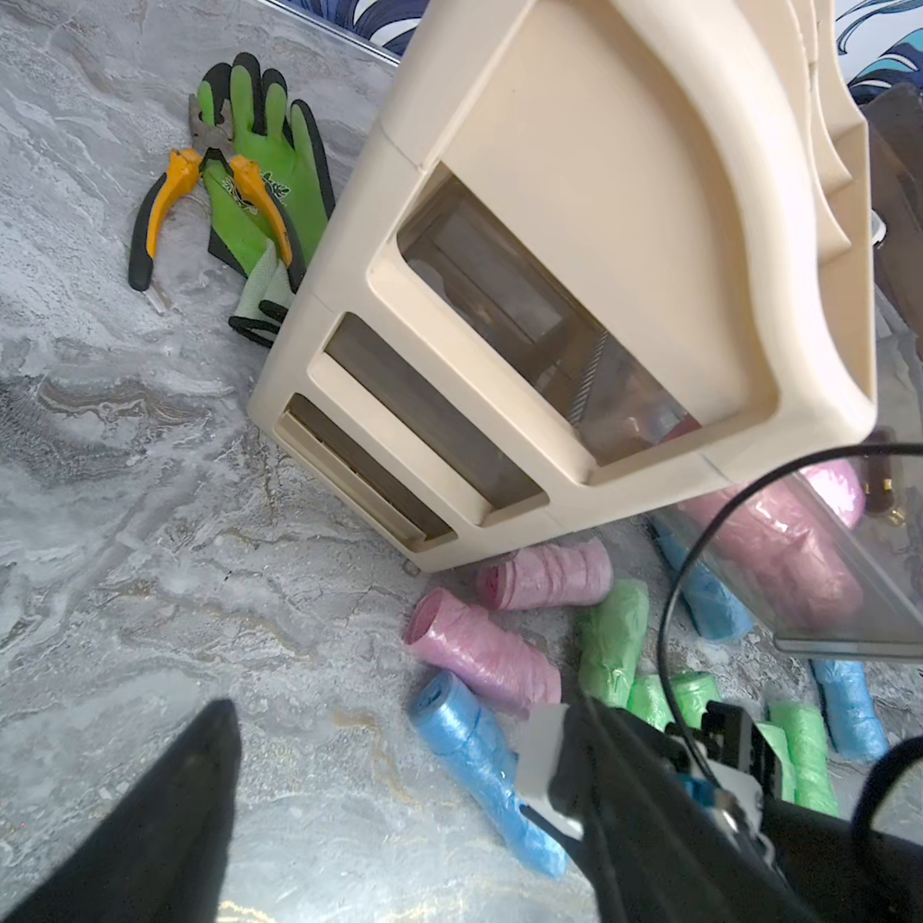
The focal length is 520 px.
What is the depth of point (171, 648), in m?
0.266
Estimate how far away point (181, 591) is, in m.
0.276
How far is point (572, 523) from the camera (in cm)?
21.9
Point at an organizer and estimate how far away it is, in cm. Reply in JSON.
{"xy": [596, 251], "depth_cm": 14.6}
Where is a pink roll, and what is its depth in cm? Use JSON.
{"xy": [452, 636], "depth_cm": 30.9}
